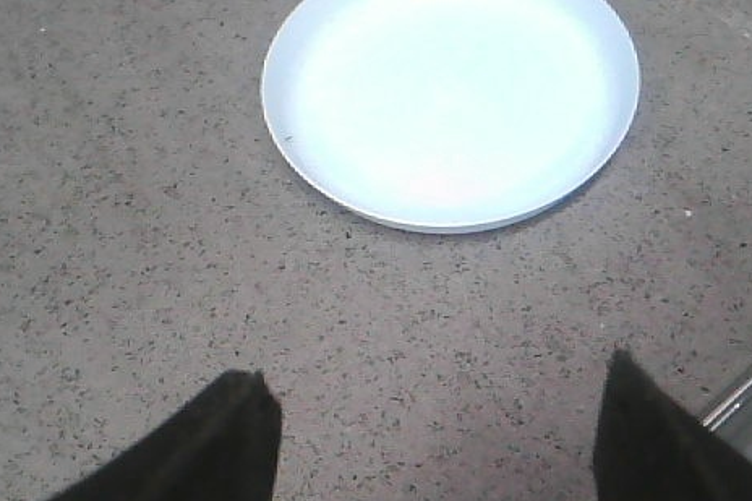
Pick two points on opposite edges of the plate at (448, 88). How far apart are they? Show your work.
True span ≈ 18.2 cm
Edge pixels: (261, 89), (637, 89)
Apparent span = 637 - 261 = 376 px
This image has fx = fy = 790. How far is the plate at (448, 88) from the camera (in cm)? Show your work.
Distance from the camera = focal length · true span / apparent span = 790 · 18.2 / 376 = 38.2 cm
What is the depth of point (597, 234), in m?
0.359
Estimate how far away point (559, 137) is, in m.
0.384
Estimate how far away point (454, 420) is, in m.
0.315
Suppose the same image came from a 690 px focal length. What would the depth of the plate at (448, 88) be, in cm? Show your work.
Distance from the camera = focal length · true span / apparent span = 690 · 18.2 / 376 = 33.4 cm
